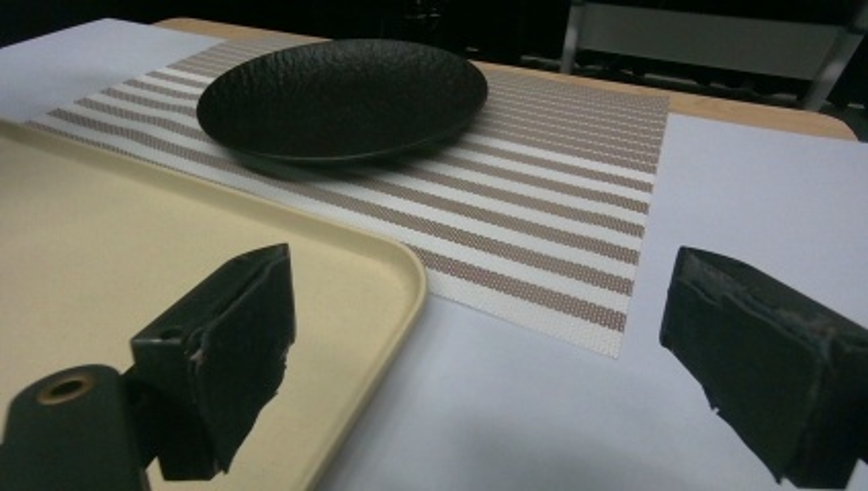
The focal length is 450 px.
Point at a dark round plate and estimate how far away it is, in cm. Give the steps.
Location: (336, 101)
Edge pixels: (197, 113), (486, 89)
Span in the image = sqrt((486 - 197)^2 + (113 - 89)^2) = 290 px
Actual span ≈ 20.2 cm
Distance = focal length * actual span / span in the image = 450 * 20.2 / 290 = 31.3 cm
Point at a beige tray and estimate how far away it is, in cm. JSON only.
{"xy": [119, 230], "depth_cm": 23.9}
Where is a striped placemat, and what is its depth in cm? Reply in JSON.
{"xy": [514, 207], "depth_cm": 25.5}
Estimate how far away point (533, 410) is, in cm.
16.4
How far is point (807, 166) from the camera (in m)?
0.285
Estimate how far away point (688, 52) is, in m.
1.439
